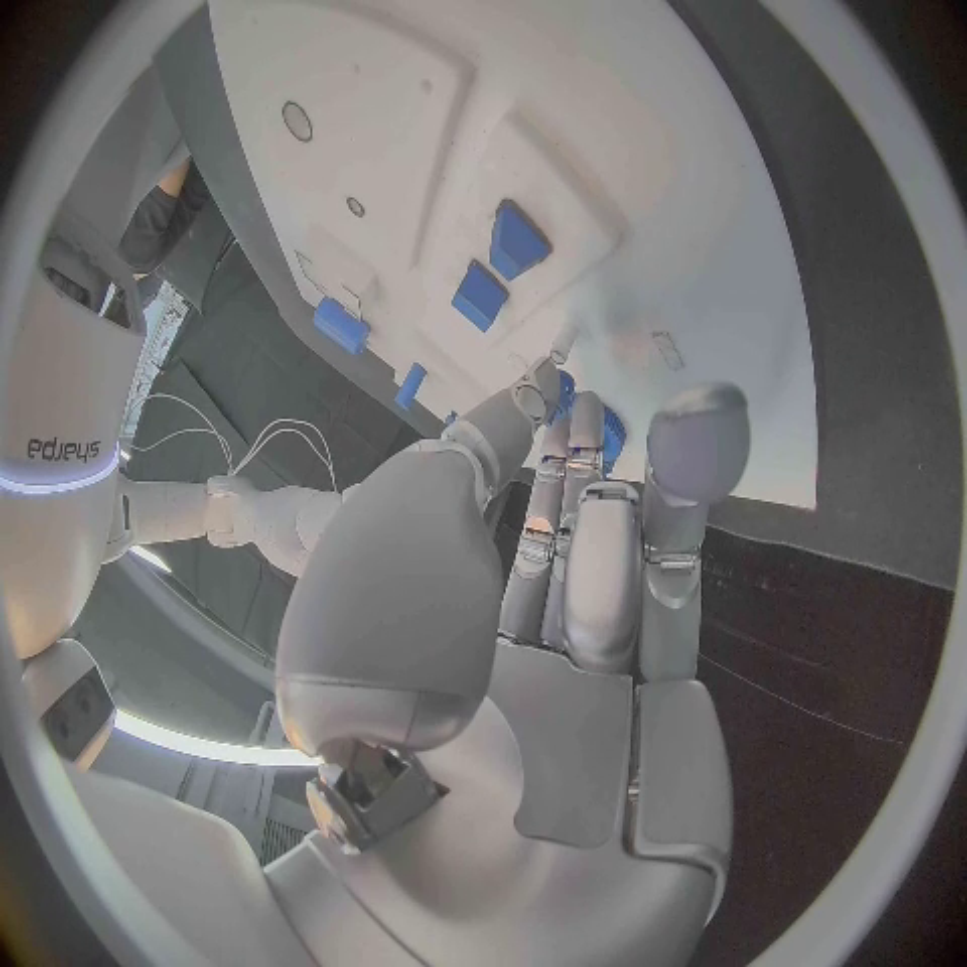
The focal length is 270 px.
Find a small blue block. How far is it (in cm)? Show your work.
Pixel: (478, 297)
Opposite edges: (461, 284), (498, 309)
Size in the image = √((498 - 461)² + (309 - 284)²) = 45 px
Actual size ≈ 2.0 cm
Distance from the camera = focal length · actual size / size in the image = 270 · 2.0 / 45 = 12.0 cm
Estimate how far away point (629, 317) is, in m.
0.102
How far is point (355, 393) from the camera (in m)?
1.208
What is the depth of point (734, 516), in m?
0.164
